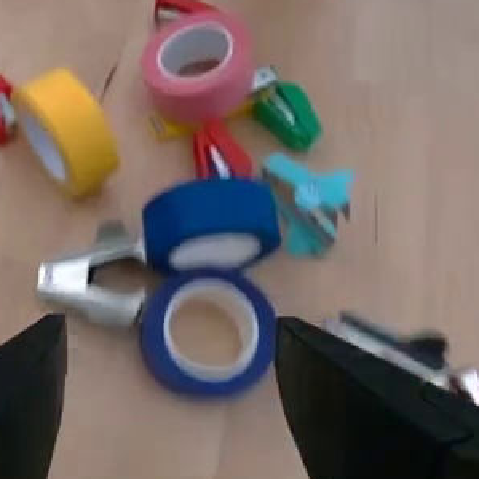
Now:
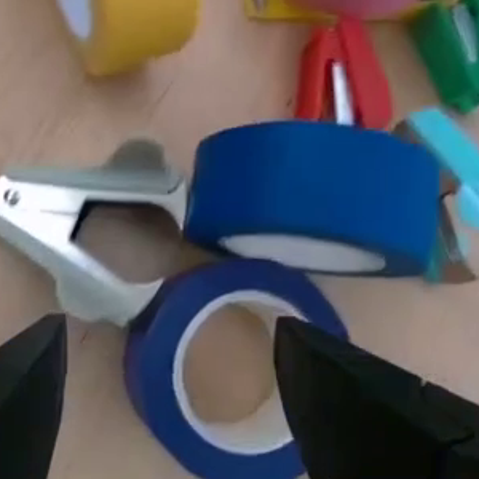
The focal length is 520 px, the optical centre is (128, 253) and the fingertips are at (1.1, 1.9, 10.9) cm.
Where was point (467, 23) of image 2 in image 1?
[282, 102]
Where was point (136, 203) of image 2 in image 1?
[118, 259]
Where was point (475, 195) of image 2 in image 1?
[305, 190]
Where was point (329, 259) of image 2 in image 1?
[233, 250]
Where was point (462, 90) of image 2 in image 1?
[294, 139]
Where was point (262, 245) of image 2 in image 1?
[192, 253]
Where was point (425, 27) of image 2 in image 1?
[260, 112]
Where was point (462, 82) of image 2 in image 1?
[292, 135]
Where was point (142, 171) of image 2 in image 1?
[115, 236]
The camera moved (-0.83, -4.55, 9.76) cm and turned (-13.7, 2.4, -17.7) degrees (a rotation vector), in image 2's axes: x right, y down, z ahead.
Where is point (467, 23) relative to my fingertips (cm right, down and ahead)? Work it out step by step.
Same point in image 1: (282, 102)
Lens distortion: small
Corrected for the turn = (282, 102) rotated by (13.7, -2.4, 17.7) degrees = (333, 18)
Disparity in x = 333 - 467 = -134 px
Pixels from centre = 333 - 128 = 205 px
Depth = (focal length · move right - pixels from centre · move ahead) / disparity = (520 · (-0.83) - 205 · 9.76) / (-134) = (-431.6 - 2000.8) / (-134) = -2432.4 / (-134) = 18.2 cm
Right of the camera ≈ 12.1 cm
Down from the camera ≈ -8.1 cm
From the fingertips = (right, down, depth) - fingertips = (12.1, -8.1, 18.2) - (1.1, 1.9, 10.9) = (11.0, -10.0, 7.3) cm
If I closed now, would that point be between the fingertips? no
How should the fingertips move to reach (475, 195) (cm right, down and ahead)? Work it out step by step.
Same point in image 1: (305, 190)
Lens distortion: small
Corrected for the turn = (305, 190) rotated by (13.7, -2.4, 17.7) degrees = (319, 119)
Disparity in x = 319 - 475 = -156 px
Pixels from centre = 319 - 128 = 191 px
Depth = (focal length · move right - pixels from centre · move ahead) / disparity = (520 · (-0.83) - 191 · 9.76) / (-156) = (-431.6 - 1864.16) / (-156) = -2295.76 / (-156) = 14.7 cm
Right of the camera = (x - centre x) · depth / focal length = (475 - 128) · 14.7 / 520 = 9.8 cm
Down from the camera = (y - centre y) · depth / focal length = (195 - 253) · 14.7 / 520 = -1.6 cm
From the fingertips = (right, down, depth) - fingertips = (9.8, -1.6, 14.7) - (1.1, 1.9, 10.9) = (8.7, -3.5, 3.8) cm
If I closed now, would that point be between the fingertips? no
